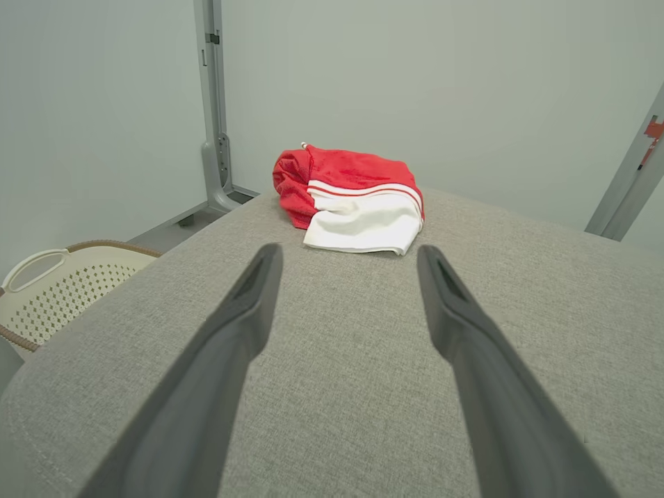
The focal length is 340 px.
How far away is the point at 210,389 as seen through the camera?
0.065m

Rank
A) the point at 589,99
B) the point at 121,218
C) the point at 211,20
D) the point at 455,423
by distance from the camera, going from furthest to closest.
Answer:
the point at 211,20, the point at 121,218, the point at 589,99, the point at 455,423

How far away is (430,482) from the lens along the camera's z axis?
0.617 feet

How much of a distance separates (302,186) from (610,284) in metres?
0.336

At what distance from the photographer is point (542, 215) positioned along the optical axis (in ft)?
2.401

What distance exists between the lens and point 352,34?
2.366 ft

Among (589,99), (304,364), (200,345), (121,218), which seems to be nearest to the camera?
(200,345)

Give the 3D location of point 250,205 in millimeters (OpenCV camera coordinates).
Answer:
(-102, -55, 429)

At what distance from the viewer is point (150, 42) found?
0.664 m

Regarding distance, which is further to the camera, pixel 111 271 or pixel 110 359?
pixel 111 271

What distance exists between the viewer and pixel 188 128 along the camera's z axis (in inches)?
32.43

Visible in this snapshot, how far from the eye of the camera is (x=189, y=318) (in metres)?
0.264

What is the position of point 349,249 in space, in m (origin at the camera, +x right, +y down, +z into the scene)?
(0.018, 0.000, 0.335)

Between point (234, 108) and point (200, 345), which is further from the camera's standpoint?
point (234, 108)

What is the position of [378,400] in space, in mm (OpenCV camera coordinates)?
(31, 98, 221)

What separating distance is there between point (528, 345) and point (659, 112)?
0.619 m

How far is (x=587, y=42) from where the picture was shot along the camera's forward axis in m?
0.559

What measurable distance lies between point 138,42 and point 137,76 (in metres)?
0.063

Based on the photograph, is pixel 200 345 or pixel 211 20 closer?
pixel 200 345

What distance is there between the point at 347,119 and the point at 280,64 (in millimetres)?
220

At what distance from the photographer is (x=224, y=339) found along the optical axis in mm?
72

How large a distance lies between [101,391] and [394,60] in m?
0.757

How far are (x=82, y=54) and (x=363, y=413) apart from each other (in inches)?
28.31
